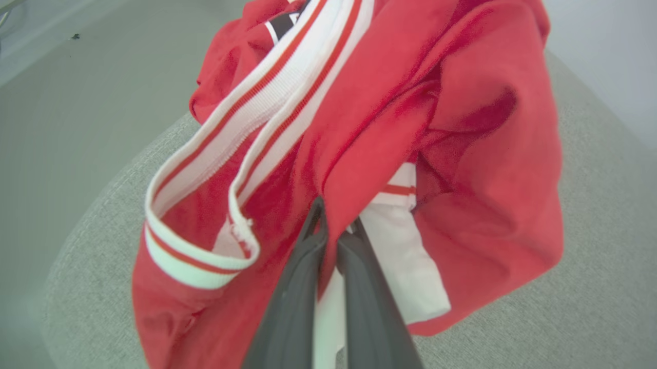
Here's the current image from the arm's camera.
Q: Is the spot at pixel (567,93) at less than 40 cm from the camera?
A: Yep
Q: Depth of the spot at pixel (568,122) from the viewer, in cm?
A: About 22.2 cm
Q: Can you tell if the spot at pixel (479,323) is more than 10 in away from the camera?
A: Nope
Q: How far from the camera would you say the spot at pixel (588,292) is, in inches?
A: About 7.1 in
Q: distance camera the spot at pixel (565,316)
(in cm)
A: About 17.3 cm
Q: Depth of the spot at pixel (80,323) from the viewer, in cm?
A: About 14.4 cm
